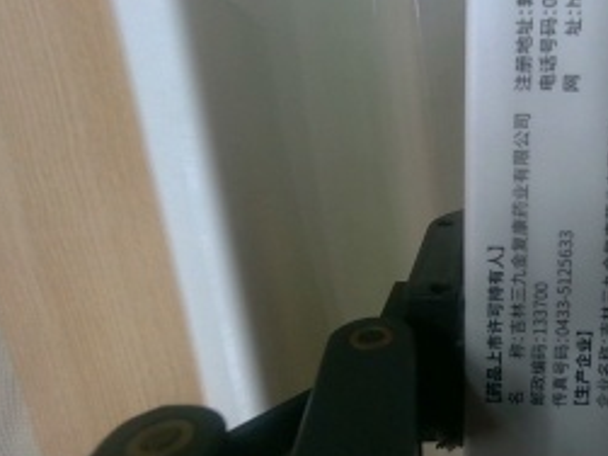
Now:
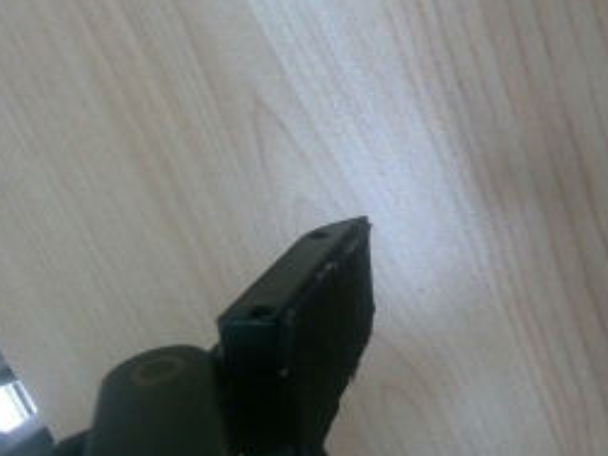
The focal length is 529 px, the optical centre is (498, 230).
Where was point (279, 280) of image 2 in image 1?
on the gripper
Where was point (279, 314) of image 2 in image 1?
on the gripper
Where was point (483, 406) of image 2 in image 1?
out of view
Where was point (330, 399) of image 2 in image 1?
on the gripper
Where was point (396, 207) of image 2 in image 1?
out of view
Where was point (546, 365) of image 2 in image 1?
out of view
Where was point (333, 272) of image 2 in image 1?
on the gripper
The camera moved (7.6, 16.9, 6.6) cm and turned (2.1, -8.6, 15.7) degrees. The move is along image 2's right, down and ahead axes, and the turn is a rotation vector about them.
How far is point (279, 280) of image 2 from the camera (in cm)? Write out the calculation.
Same point in image 1: it moves with the camera, so can't triangulate
Depth by eye ≈ 7.6 cm
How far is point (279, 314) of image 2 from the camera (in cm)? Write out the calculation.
Same point in image 1: it moves with the camera, so can't triangulate
Depth by eye ≈ 6.8 cm
